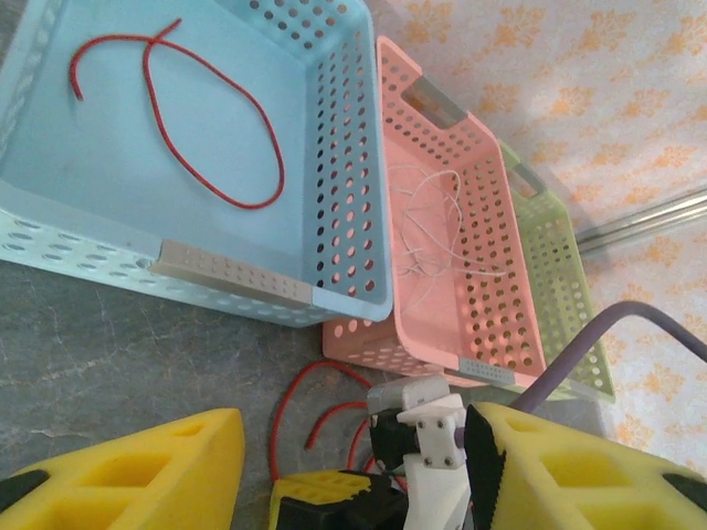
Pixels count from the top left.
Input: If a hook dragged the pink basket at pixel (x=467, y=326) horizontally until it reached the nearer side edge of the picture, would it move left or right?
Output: right
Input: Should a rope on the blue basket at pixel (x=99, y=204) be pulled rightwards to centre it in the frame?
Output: yes
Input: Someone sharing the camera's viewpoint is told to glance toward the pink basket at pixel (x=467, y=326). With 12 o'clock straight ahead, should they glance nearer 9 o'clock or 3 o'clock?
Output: 3 o'clock
